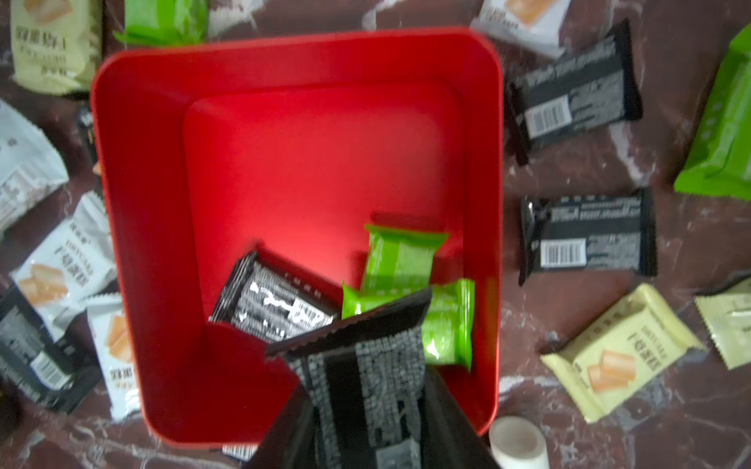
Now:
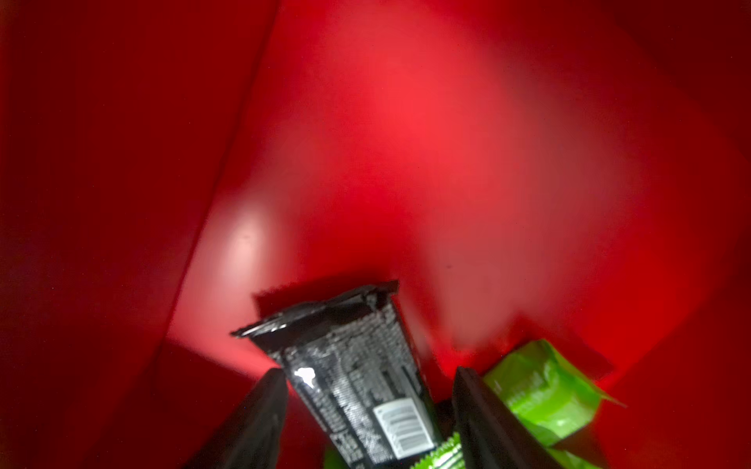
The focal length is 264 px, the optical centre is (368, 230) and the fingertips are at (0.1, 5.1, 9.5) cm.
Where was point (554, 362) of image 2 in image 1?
[374, 232]
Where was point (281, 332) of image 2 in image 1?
[230, 306]
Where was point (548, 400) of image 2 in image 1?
[382, 254]
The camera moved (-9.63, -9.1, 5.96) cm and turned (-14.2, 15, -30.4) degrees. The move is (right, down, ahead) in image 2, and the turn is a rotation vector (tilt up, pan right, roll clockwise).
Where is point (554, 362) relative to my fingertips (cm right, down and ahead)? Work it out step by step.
Match in image 1: (374, 232)
Lens distortion: small
Corrected for the turn = (374, 232) rotated by (14.2, -15, 30.4) degrees = (322, 151)
Disparity in x = 322 − 554 = -232 px
Pixels from centre = 322 − 368 = -46 px
Depth = (focal length × move right − pixels from centre × move ahead) ÷ disparity = (264 × (-9.63) − (-46) × 5.96) ÷ (-232) = (-2542.32 − (-274.16)) ÷ (-232) = -2268.16 ÷ (-232) = 9.8 cm
Right of the camera ≈ 6.9 cm
Down from the camera ≈ 4.6 cm
From the fingertips = (right, down, depth) − fingertips = (6.9, 4.6, 9.8) − (0.1, 5.1, 9.5) = (6.8, -0.5, 0.3) cm
Between the fingers? no
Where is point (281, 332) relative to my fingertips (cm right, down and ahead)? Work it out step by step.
Match in image 1: (230, 306)
Lens distortion: small
Corrected for the turn = (230, 306) rotated by (14.2, -15, 30.4) degrees = (122, 134)
Disparity in y = 134 − 332 = -198 px
Pixels from centre = 134 − 230 = -96 px
Depth = (focal length × move down − pixels from centre × move ahead) ÷ disparity = (264 × (-9.1) − (-96) × 5.96) ÷ (-198) = (-2402.4 − (-572.16)) ÷ (-198) = -1830.24 ÷ (-198) = 9.2 cm
Right of the camera ≈ -3.1 cm
Down from the camera ≈ 3.3 cm
From the fingertips = (right, down, depth) − fingertips = (-3.1, 3.3, 9.2) − (0.1, 5.1, 9.5) = (-3.2, -1.8, -0.3) cm
Between the fingers? maybe
